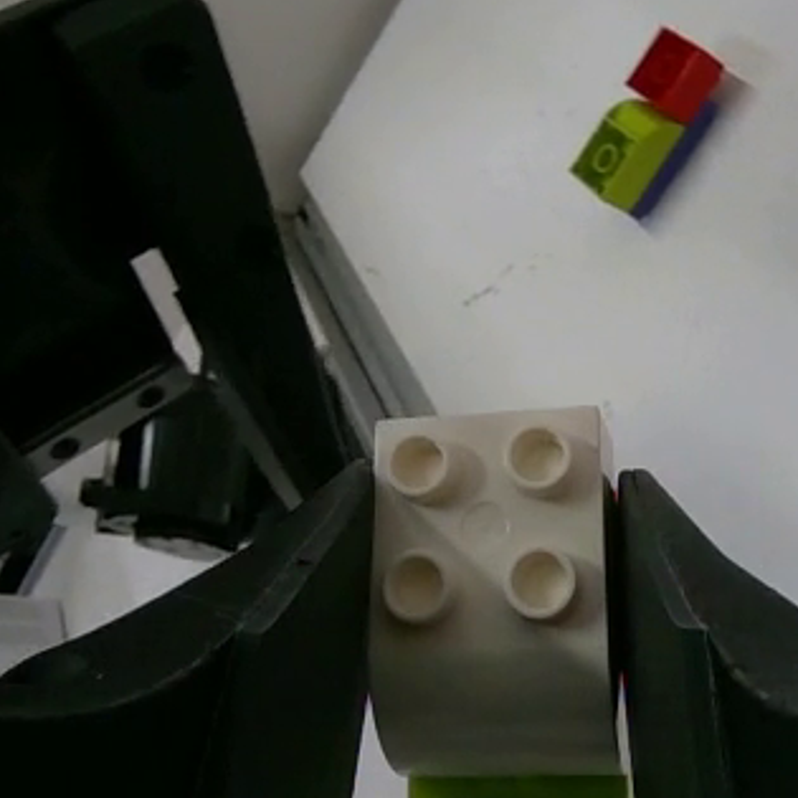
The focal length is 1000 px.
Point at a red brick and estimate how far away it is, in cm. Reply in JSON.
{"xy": [675, 72], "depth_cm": 44.3}
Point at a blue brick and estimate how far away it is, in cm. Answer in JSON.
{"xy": [675, 160], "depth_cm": 47.0}
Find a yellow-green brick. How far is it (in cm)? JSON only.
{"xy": [616, 153], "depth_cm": 45.8}
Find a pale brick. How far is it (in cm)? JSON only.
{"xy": [495, 581], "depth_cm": 12.7}
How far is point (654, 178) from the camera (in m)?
0.476
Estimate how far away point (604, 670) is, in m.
0.123
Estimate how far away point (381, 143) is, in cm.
68.0
